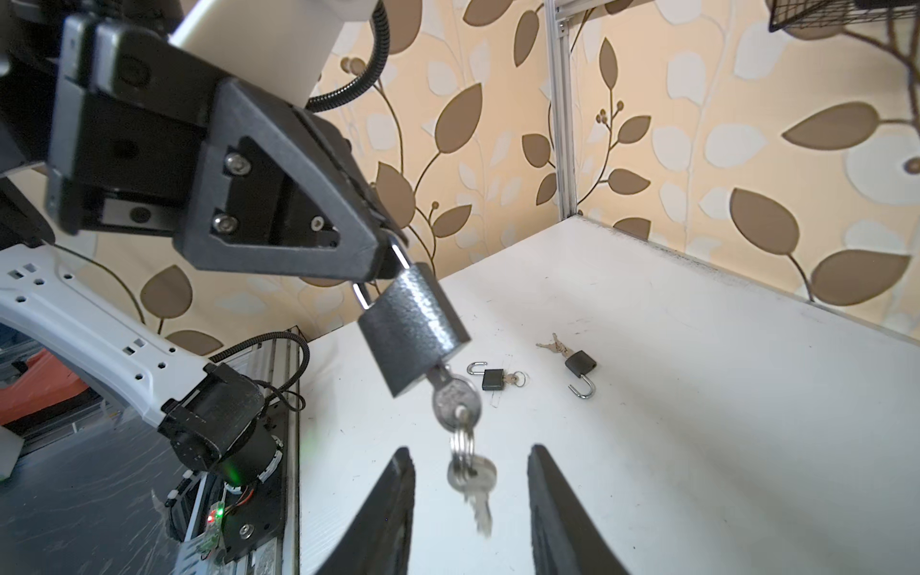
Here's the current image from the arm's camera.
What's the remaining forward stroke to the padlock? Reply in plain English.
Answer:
The padlock is 20 mm ahead.
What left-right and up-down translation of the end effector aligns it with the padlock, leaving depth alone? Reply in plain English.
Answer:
That's 16 mm left and 31 mm up.
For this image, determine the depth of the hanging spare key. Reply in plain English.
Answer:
91 mm.
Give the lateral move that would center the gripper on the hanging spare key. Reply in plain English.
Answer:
2 mm right.
